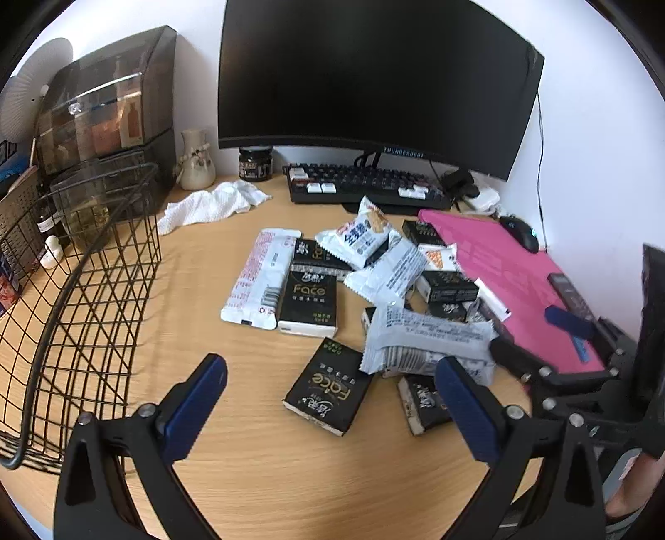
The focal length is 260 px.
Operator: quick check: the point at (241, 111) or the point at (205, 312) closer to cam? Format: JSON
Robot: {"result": "point at (205, 312)"}
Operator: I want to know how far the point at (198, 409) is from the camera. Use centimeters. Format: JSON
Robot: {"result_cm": 7.6}
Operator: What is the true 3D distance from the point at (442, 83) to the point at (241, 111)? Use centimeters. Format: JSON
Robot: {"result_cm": 28.8}
